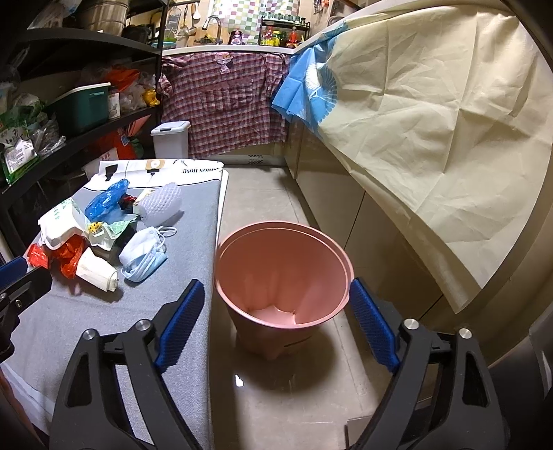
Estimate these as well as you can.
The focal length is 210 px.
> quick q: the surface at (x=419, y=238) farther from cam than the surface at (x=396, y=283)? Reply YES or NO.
NO.
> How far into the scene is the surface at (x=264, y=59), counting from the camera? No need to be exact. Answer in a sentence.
It's about 0.96 m away.
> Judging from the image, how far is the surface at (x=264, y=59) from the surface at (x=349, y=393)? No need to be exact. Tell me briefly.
Around 1.53 m.
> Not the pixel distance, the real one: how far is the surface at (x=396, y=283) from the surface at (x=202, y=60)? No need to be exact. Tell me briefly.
Straight line: 1.37 m.
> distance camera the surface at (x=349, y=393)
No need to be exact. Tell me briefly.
About 0.39 m.
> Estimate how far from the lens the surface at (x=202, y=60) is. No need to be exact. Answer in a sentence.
The surface at (x=202, y=60) sits about 0.89 m away.
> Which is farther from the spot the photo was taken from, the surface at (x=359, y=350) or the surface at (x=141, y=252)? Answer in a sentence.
It's the surface at (x=359, y=350).
